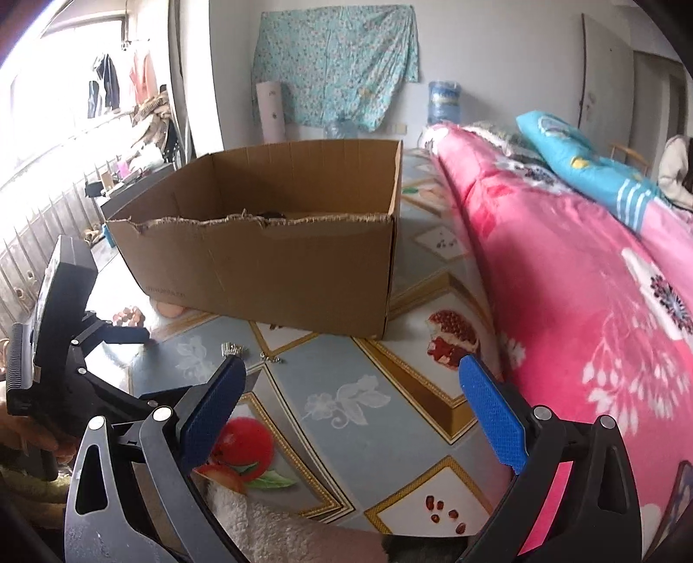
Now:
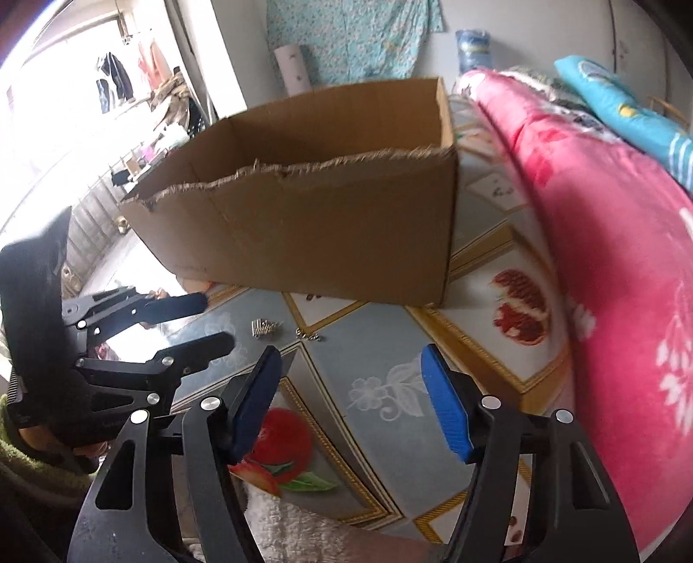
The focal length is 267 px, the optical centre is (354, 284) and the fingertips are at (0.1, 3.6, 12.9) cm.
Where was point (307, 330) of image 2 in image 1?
[270, 354]
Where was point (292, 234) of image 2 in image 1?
[264, 272]
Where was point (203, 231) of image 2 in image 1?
[188, 260]
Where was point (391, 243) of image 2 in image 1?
[342, 285]
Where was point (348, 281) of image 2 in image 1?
[306, 315]
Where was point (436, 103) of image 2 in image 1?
[394, 165]
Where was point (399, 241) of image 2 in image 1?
[349, 284]
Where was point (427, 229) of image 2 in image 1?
[370, 275]
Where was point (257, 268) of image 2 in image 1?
[228, 299]
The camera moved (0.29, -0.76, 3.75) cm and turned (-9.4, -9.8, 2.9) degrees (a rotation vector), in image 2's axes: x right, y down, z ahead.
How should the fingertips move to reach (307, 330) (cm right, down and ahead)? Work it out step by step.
In image 1: (270, 354)
Lens distortion: too large to triangulate
Estimated depth ≈ 18.4 cm
Right of the camera = (x − centre x) × depth ÷ focal length = (307 − 354) × 18.4 ÷ 267 = -3.2 cm
Down from the camera = (y − centre y) × depth ÷ focal length = (330 − 284) × 18.4 ÷ 267 = 3.2 cm
Offset = (right, down, depth) − fingertips = (-3.2, 3.2, 18.4) − (0.1, 3.6, 12.9) = (-3.3, -0.4, 5.5) cm
Would the fingertips close on that exact spot? no
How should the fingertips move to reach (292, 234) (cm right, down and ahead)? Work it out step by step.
In image 1: (264, 272)
Lens distortion: too large to triangulate
Estimated depth ≈ 14.8 cm
Right of the camera ≈ -3.6 cm
Down from the camera ≈ -2.8 cm
Offset = (right, down, depth) − fingertips = (-3.6, -2.8, 14.8) − (0.1, 3.6, 12.9) = (-3.7, -6.4, 1.9) cm
Would the fingertips close on that exact spot? no
